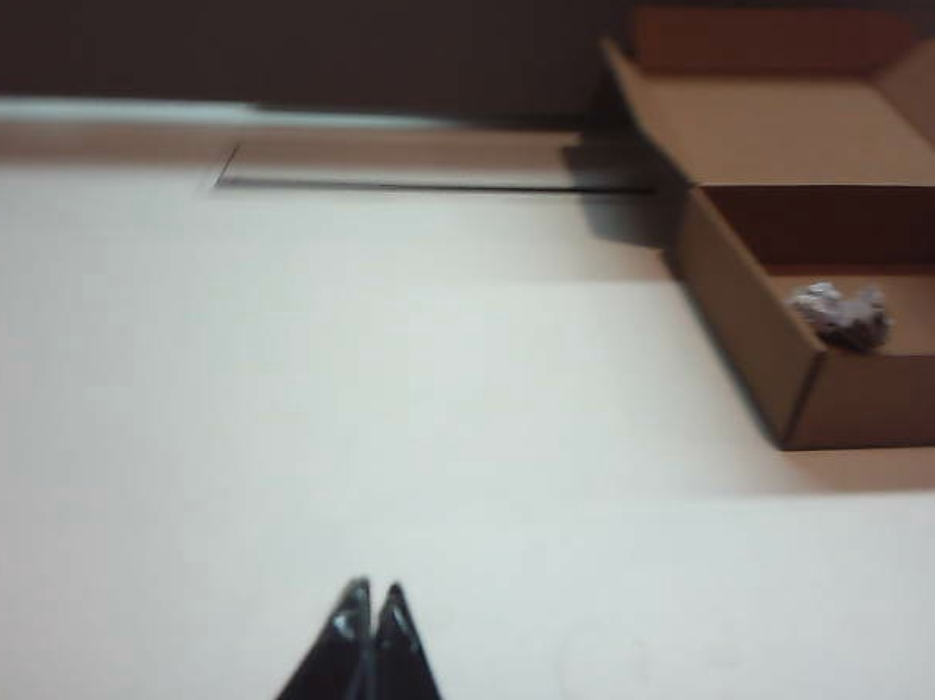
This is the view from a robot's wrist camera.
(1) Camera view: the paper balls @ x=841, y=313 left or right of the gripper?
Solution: It's right for the paper balls @ x=841, y=313.
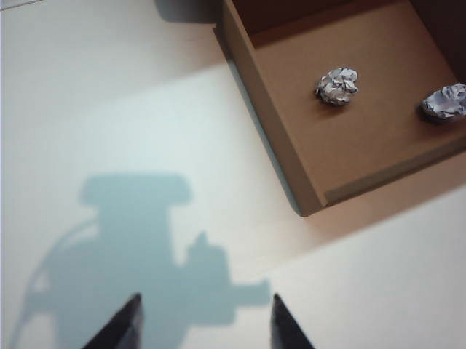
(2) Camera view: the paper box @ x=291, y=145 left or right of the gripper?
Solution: It's right for the paper box @ x=291, y=145.
